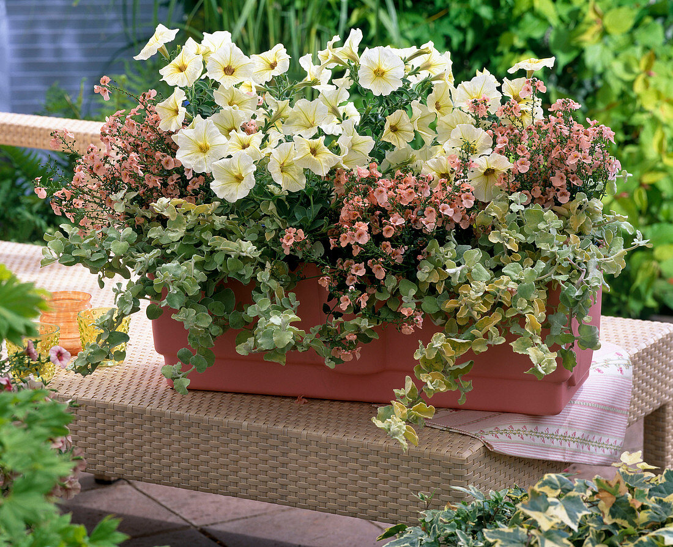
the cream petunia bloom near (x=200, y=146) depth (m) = 1.43
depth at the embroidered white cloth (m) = 1.53
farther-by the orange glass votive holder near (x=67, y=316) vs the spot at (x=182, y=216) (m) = 0.36
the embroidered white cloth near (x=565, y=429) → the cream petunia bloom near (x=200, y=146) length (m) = 0.61
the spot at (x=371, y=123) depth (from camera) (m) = 1.52
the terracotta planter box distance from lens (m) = 1.54
